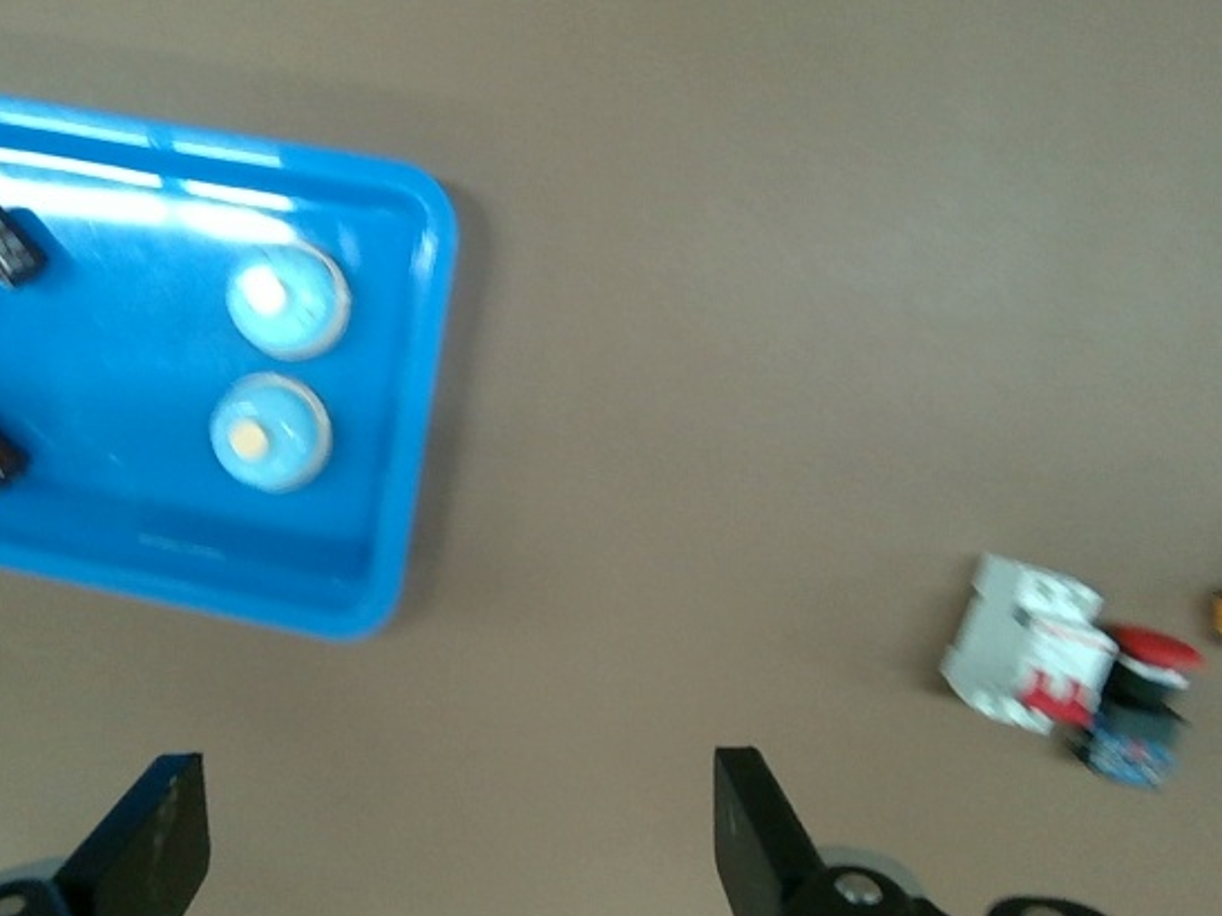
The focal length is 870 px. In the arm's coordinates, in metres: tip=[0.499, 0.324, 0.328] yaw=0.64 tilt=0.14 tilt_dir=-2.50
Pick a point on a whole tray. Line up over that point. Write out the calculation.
Whole tray: pixel (383, 581)
Where the gripper would land: (572, 488)
Error right in the image ≈ -0.101 m
Error up in the image ≈ -0.047 m
Image right, in the arm's axes = (cos(yaw), sin(yaw)) = (cos(0.64), sin(0.64)) = (0.802, 0.597)
Image up, in the arm's axes = (-sin(yaw), cos(yaw)) = (-0.597, 0.802)
Move = error right * image right + error up * image up = -0.101 * (0.802, 0.597) + (-0.047) * (-0.597, 0.802) = (-0.053, -0.098) m
Target = tip + move = (0.499, 0.324) + (-0.053, -0.098) = (0.446, 0.226) m
Length of the move = sqrt((-0.053)^2 + (-0.098)^2) = 0.111 m
Lined up already (within 0.02 m)? 0.111 >= 0.02, so no
